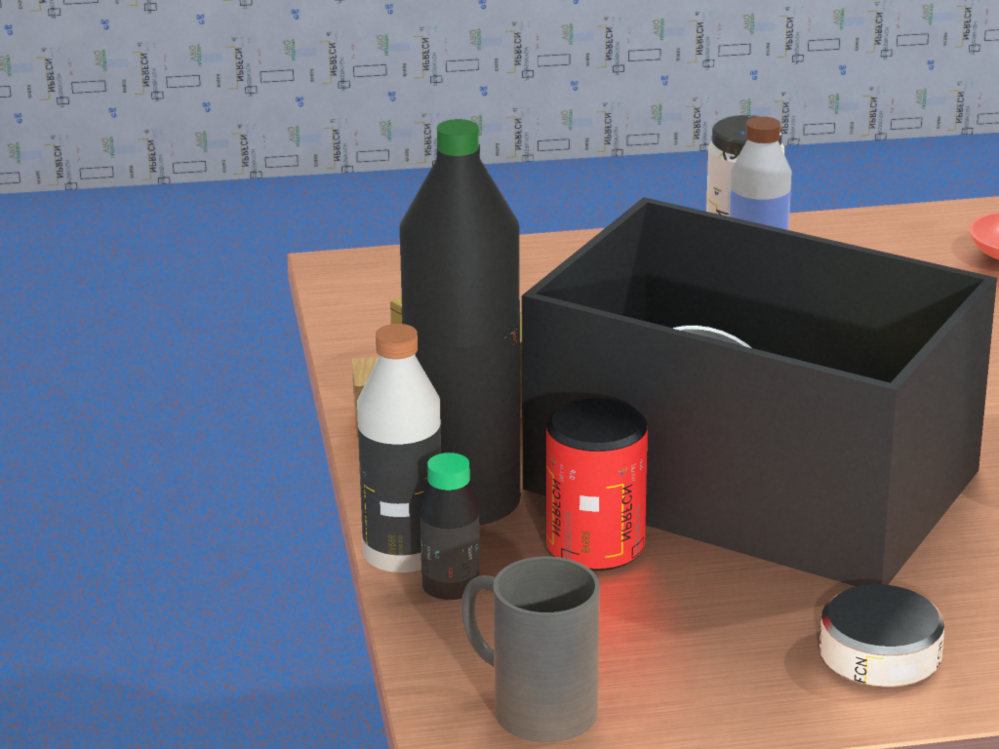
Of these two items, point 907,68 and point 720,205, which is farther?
point 907,68

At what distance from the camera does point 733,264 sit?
204.1 cm

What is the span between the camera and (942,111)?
450.1 centimetres

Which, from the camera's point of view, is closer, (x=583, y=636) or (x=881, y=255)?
(x=583, y=636)

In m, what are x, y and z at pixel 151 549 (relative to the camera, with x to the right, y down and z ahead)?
(-0.456, 0.230, 3.357)

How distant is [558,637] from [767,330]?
0.468 meters

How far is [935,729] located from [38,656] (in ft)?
5.472

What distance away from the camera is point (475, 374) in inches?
74.28

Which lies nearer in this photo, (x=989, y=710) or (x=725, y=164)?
(x=989, y=710)

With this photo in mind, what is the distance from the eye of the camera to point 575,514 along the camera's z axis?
6.134ft

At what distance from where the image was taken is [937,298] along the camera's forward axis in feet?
6.429

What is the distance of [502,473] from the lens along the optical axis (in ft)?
6.367

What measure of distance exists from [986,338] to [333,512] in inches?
63.55

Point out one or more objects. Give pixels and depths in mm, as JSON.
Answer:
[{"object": "bottle", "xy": [449, 528], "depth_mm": 1832}]

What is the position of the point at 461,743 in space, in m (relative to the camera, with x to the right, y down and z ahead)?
(-0.025, 0.247, 1.711)

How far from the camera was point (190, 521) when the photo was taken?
134.54 inches

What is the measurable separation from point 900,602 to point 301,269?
29.90 inches

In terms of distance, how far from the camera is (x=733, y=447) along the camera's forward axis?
1875mm
